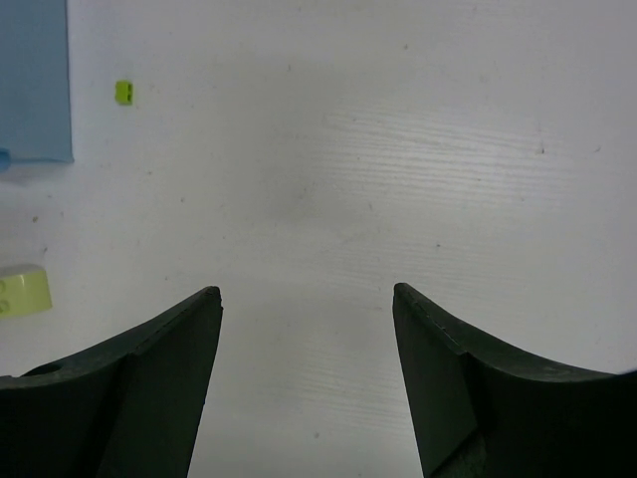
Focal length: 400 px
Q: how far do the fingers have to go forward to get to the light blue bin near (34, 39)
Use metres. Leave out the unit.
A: 0.210
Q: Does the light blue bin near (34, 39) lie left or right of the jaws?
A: left
